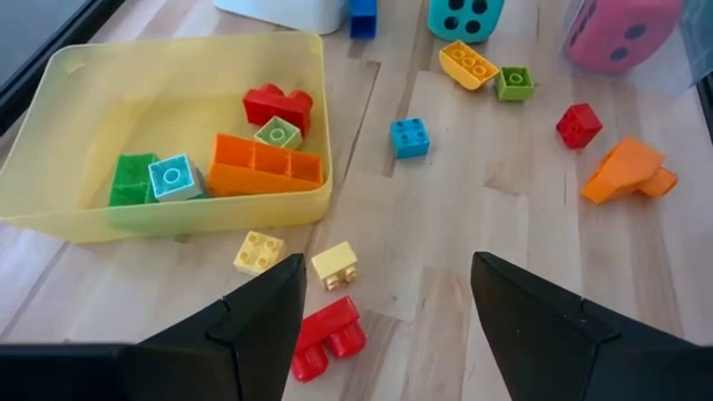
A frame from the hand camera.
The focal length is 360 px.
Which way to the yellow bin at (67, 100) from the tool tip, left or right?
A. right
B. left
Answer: B
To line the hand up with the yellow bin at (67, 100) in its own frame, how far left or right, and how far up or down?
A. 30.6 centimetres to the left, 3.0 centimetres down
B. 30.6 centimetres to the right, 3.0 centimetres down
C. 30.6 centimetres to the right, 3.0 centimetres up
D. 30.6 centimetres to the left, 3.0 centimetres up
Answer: D
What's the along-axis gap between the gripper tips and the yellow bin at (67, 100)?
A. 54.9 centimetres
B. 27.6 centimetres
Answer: B
